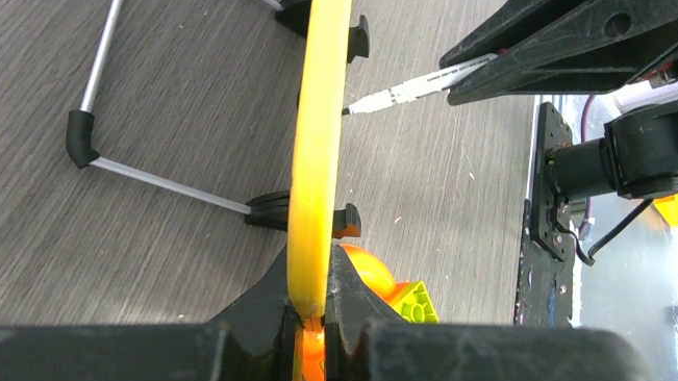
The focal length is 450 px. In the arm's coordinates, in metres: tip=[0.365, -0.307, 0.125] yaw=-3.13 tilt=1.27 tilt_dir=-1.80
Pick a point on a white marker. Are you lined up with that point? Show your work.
White marker: at (436, 81)
Where the gripper would land if it went straight down: (186, 286)
Gap right in the image ≈ 0.071 m
Gap up in the image ≈ 0.091 m
Image right, in the arm's axes = (cos(yaw), sin(yaw)) = (cos(-3.13), sin(-3.13)) = (-1.000, -0.012)
Image up, in the arm's axes = (-sin(yaw), cos(yaw)) = (0.012, -1.000)
Move = gap right × image right + gap up × image up = 0.071 × (-1.000, -0.012) + 0.091 × (0.012, -1.000) = (-0.070, -0.092) m
Goal = tip + move = (0.365, -0.307) + (-0.070, -0.092) = (0.295, -0.399) m
Length of the move = √((-0.070)² + (-0.092)²) = 0.116 m
Lined up (within 0.02 m)? 0.116 ≥ 0.02, so no
